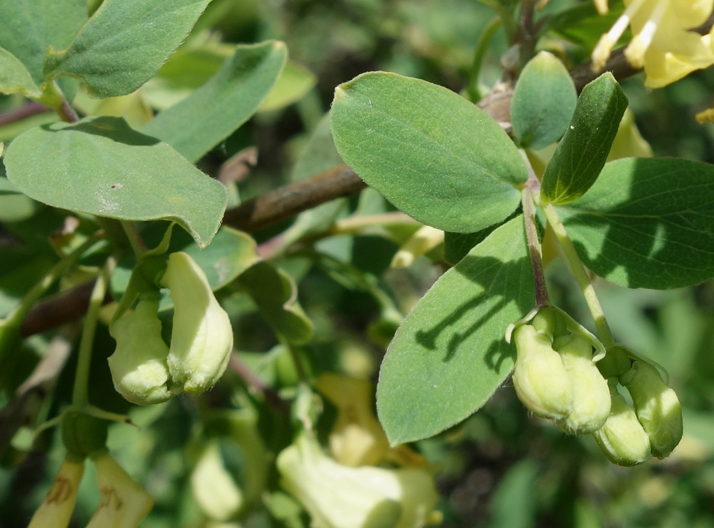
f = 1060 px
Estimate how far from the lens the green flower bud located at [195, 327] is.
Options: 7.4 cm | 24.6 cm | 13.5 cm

13.5 cm

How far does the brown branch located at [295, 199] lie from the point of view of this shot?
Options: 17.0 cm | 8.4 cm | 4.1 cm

17.0 cm

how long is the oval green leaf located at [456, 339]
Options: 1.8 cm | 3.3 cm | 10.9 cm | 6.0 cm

3.3 cm

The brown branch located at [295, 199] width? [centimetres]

0.4 cm

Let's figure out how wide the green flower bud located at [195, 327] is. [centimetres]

0.8 cm

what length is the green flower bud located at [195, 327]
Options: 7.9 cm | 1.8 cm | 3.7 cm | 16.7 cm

1.8 cm

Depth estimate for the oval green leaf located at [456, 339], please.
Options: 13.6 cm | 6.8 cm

13.6 cm

